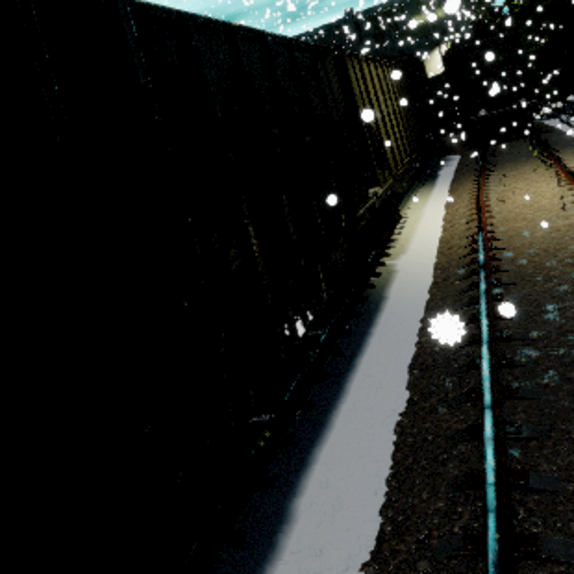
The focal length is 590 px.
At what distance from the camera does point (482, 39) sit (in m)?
28.1

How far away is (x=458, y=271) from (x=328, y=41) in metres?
70.8

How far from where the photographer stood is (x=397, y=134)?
53.6 feet

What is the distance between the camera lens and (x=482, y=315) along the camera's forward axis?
25.6ft

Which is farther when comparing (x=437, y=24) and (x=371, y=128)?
(x=437, y=24)

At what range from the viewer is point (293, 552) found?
4851 millimetres

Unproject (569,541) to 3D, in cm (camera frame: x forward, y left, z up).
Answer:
(441, -171, -151)

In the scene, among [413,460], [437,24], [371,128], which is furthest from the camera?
[437,24]

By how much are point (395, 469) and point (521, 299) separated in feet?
12.9

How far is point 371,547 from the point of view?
4.87m

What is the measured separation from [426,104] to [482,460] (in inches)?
923

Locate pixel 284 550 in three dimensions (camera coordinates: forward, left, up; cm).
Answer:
(490, 7, -188)

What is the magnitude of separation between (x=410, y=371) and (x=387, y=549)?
302 centimetres

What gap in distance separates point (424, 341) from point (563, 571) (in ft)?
13.8

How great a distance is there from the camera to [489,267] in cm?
1022

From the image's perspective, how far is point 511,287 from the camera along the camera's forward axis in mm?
9185

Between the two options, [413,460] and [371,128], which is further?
[371,128]

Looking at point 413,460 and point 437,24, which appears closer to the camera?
point 413,460

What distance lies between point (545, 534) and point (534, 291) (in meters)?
4.90

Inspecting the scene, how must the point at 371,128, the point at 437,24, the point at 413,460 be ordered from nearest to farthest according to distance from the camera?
the point at 413,460 < the point at 371,128 < the point at 437,24

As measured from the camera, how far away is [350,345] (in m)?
8.50

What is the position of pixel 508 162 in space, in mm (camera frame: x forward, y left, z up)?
(21818, -7625, 4639)

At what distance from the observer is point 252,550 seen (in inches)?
193
